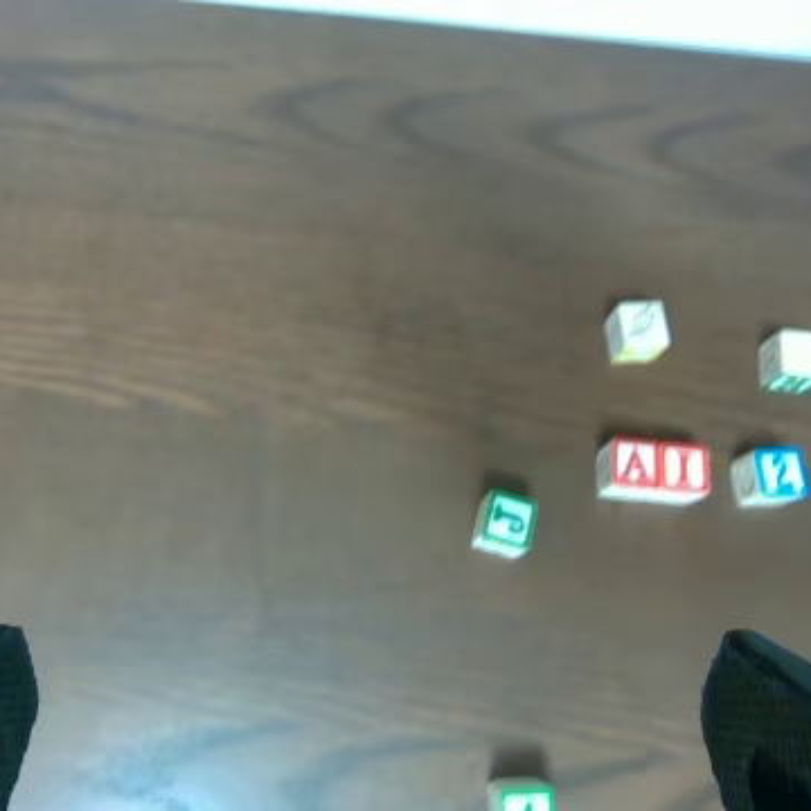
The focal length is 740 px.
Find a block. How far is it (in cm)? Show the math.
Location: (796, 348)
Endpoints: (794, 330), (794, 393)
Size in pixels = 393 - 330 = 63 px
Actual size ≈ 4.2 cm
Depth = focal length × actual size / size in pixels = 740 × 4.2 / 63 = 49.3 cm
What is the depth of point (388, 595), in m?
0.444
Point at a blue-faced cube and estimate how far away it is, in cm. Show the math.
Location: (767, 471)
Endpoints: (769, 449), (769, 505)
Size in pixels = 505 - 449 = 56 px
Actual size ≈ 3.4 cm
Depth = focal length × actual size / size in pixels = 740 × 3.4 / 56 = 44.9 cm
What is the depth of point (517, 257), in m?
0.523
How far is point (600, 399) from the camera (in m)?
0.489
